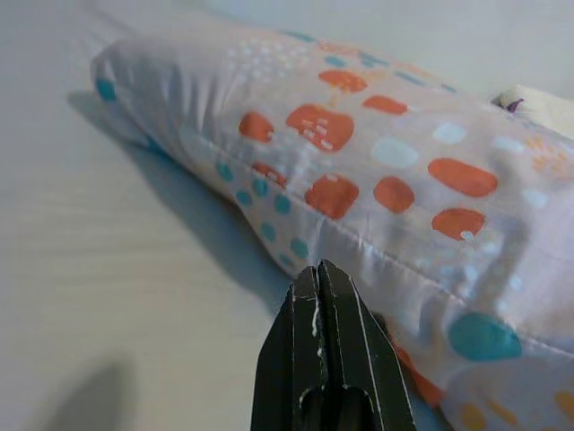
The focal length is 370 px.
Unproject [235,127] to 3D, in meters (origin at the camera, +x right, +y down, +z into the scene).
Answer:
(-0.034, -0.056, 0.238)

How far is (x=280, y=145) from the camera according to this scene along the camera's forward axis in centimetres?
22.5

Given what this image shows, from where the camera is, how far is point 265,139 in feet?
0.751

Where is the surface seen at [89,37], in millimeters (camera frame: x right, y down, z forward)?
(-259, -232, 479)

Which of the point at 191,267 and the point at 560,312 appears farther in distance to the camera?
the point at 191,267

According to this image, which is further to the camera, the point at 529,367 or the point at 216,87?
the point at 216,87

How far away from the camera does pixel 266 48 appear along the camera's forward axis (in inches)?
11.29

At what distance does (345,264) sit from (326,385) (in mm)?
125

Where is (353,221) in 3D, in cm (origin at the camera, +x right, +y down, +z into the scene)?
(3.5, 0.4, 19.7)

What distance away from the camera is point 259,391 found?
6.9 cm

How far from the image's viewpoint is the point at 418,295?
0.168 m

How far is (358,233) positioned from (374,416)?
0.135 metres

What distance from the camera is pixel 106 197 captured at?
27.8 centimetres

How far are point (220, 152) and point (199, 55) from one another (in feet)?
0.313

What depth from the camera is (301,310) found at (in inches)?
3.29

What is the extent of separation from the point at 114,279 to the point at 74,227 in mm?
51

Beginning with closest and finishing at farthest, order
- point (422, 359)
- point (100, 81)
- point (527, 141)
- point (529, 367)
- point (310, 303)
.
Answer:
point (310, 303)
point (529, 367)
point (422, 359)
point (527, 141)
point (100, 81)

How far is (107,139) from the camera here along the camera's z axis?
326 millimetres

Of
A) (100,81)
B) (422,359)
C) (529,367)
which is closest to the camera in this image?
(529,367)

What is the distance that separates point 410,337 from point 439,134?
0.118 meters

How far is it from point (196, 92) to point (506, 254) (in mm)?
214

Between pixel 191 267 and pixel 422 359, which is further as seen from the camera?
pixel 191 267

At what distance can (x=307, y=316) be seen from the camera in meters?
0.081
